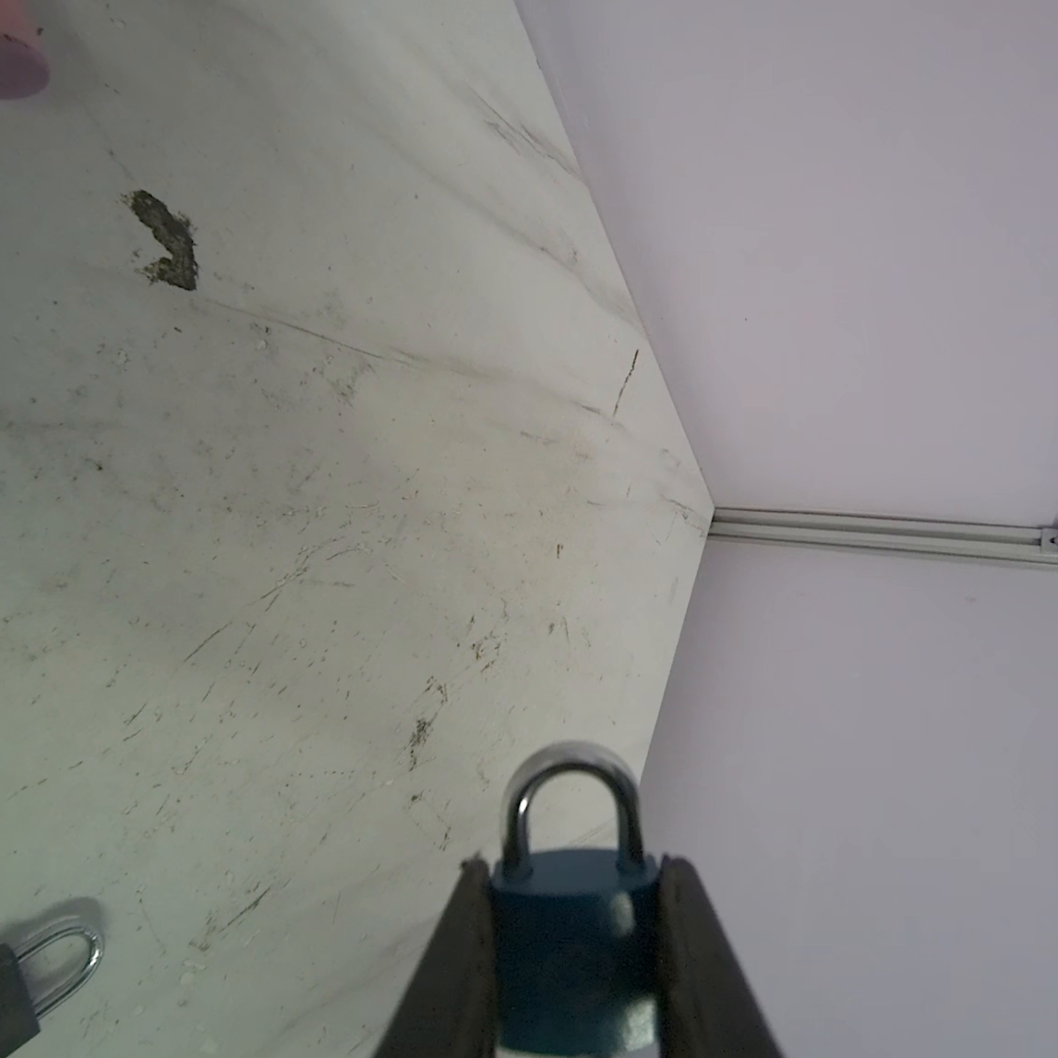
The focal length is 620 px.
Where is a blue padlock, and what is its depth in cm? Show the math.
Pixel: (574, 902)
Edges: (491, 899), (656, 899)
Size in the image = 656 - 491 = 165 px
Physical size: about 2.1 cm
Depth = focal length * physical size / size in the image = 620 * 2.1 / 165 = 7.9 cm
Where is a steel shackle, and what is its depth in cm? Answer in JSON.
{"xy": [556, 759], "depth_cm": 9.2}
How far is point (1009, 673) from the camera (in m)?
0.62
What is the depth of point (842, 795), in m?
0.63
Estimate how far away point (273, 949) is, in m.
0.29
